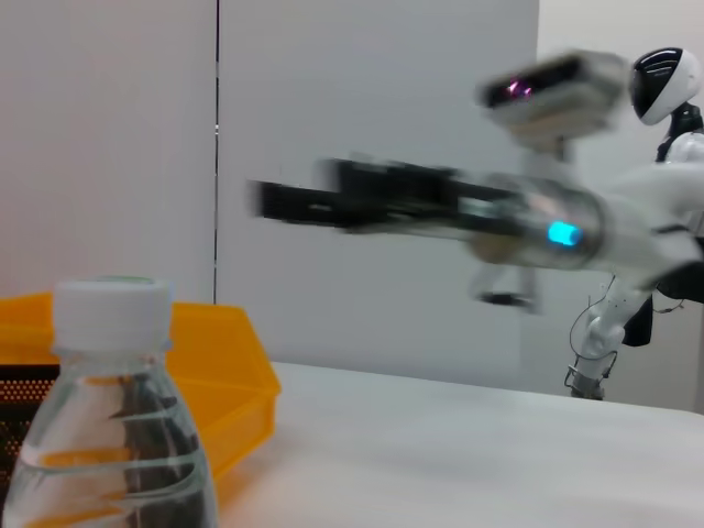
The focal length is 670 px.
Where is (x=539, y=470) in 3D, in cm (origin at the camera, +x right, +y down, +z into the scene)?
(15.2, 15.9, 52.7)

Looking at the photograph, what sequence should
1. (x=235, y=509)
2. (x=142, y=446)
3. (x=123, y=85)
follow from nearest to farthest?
(x=142, y=446), (x=235, y=509), (x=123, y=85)

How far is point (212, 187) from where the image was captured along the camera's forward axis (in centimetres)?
88.9

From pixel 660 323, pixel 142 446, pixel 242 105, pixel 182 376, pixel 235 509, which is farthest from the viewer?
pixel 660 323

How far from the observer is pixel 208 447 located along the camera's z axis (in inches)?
16.27

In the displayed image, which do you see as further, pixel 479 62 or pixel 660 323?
pixel 660 323

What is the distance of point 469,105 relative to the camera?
0.784 metres

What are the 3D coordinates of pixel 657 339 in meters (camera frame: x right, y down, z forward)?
(1.055, 0.246, 2.285)

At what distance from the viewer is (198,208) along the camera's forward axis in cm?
86.3

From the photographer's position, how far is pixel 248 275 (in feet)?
2.894

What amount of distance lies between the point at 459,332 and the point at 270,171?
1.031 ft

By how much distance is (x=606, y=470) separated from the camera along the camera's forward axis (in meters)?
0.531

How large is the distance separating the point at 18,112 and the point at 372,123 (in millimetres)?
432

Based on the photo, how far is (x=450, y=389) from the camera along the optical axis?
74.6cm

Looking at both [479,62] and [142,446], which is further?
[479,62]

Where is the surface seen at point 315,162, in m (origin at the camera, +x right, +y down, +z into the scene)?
(-0.037, -0.132, 0.843)

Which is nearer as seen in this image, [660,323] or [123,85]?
[123,85]

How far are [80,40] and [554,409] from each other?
25.79 inches

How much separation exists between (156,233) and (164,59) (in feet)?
0.660

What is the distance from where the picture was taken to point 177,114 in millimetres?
810

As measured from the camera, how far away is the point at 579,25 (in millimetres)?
2266

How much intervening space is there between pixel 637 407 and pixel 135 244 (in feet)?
1.875

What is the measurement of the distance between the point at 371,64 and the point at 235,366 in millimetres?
453
